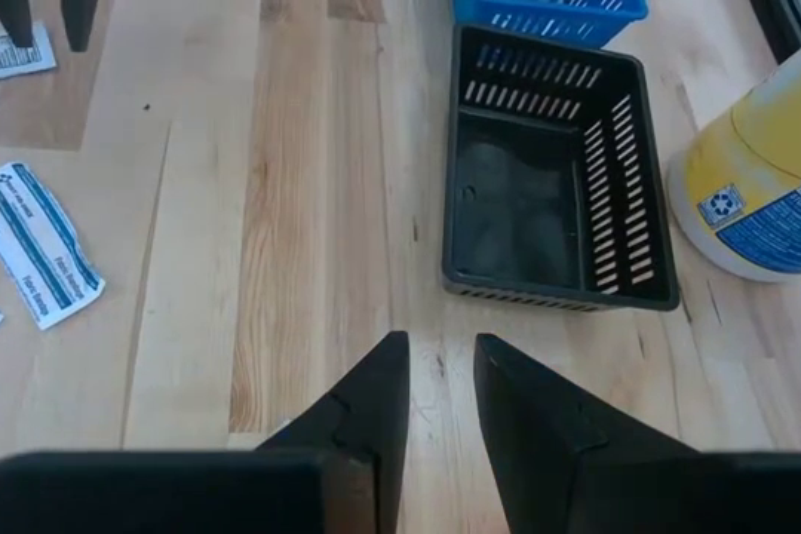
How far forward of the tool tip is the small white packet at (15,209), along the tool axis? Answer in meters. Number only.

0.135

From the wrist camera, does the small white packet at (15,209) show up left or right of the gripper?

left

